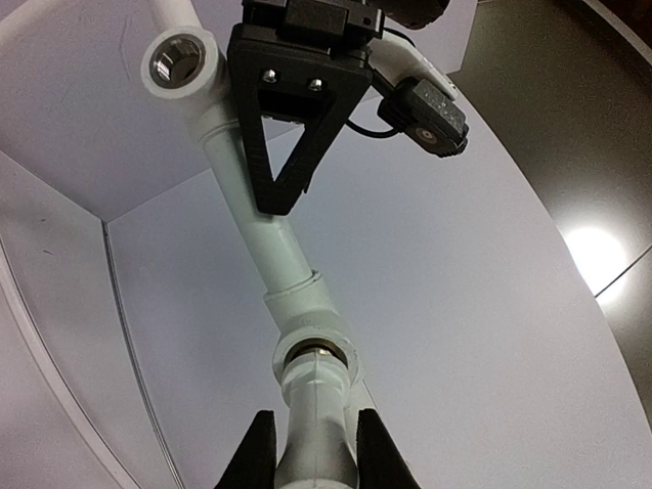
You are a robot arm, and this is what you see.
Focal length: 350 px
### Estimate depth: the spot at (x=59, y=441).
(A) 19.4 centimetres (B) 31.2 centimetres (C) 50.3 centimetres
(B)

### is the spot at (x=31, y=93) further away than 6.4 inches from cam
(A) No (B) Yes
(B)

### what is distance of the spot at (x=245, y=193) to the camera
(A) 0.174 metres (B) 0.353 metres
(A)

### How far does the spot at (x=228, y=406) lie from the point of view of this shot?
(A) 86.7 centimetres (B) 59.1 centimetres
(B)

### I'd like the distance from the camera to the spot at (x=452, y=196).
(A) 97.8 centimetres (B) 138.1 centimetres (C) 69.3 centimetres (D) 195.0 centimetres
(C)

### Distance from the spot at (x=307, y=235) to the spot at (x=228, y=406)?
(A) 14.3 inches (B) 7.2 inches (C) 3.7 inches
(A)

